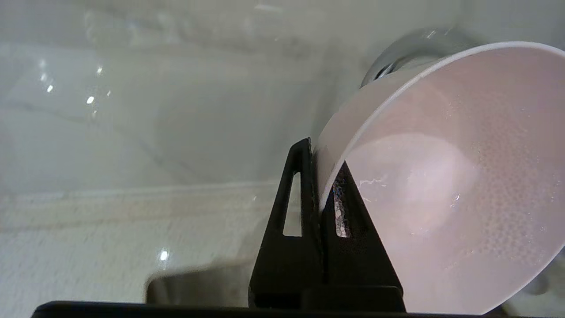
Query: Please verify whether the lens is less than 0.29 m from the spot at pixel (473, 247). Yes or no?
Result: Yes
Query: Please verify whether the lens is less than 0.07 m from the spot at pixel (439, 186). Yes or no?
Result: No
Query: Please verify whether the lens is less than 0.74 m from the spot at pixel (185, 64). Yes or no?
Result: Yes
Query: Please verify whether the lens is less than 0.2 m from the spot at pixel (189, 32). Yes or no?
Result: No
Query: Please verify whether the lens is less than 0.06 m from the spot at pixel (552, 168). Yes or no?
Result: No
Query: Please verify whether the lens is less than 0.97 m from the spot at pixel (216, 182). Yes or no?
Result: Yes
